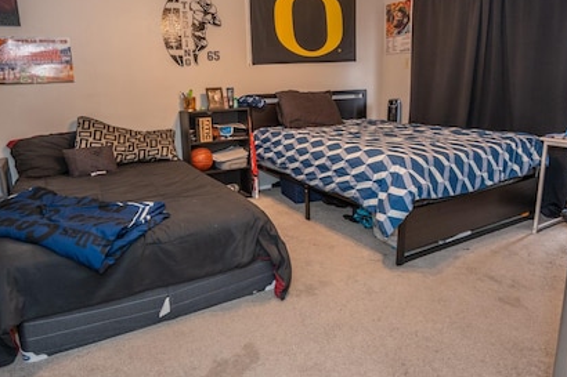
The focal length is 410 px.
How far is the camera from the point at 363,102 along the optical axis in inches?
192

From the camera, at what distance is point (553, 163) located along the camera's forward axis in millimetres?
3409

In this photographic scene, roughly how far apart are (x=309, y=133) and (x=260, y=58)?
113 cm

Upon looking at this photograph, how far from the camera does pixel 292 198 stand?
4.06m

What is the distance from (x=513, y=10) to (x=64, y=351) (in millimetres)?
4087

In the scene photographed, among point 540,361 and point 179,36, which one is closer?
point 540,361

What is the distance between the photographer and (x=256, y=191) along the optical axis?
4062 millimetres

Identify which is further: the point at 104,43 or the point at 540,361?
the point at 104,43

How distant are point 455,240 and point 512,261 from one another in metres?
0.37

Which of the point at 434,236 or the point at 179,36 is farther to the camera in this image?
the point at 179,36

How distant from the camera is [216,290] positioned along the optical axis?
218 centimetres

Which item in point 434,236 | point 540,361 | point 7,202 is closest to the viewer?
point 540,361

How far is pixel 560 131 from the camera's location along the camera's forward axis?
10.7ft

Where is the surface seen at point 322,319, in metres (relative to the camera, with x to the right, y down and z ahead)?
(0.20, 0.66, 2.10)

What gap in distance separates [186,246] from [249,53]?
2754 millimetres

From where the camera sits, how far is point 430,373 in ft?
5.73

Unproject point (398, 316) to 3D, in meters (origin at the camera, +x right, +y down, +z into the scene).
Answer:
(0.59, 0.65, 2.12)

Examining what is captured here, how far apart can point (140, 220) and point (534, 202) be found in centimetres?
305

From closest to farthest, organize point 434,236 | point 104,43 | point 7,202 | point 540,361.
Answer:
point 540,361 → point 7,202 → point 434,236 → point 104,43

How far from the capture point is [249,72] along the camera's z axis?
4.21m

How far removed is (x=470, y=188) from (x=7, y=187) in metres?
3.36

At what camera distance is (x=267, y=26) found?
13.7 ft

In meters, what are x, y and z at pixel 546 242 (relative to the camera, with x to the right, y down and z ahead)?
(1.88, 0.38, 2.97)
